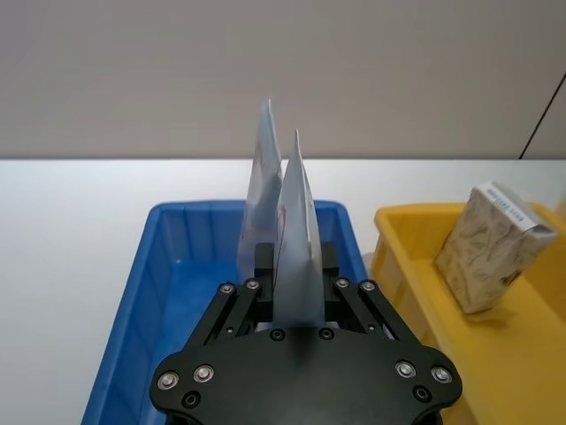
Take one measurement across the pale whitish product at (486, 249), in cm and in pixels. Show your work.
Real size ≈ 7.2 cm
Edges: (456, 222), (517, 277)
Apparent size = √((517 − 456)² + (277 − 222)²) = 82 px
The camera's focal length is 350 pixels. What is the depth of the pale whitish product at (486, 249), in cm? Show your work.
Distance = focal length × real size / apparent size = 350 × 7.2 / 82 = 30.7 cm
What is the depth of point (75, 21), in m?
0.37
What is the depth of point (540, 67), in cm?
48.8
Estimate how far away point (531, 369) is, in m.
0.31
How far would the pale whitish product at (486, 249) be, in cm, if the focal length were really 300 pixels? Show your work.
Distance = focal length × real size / apparent size = 300 × 7.2 / 82 = 26.3 cm
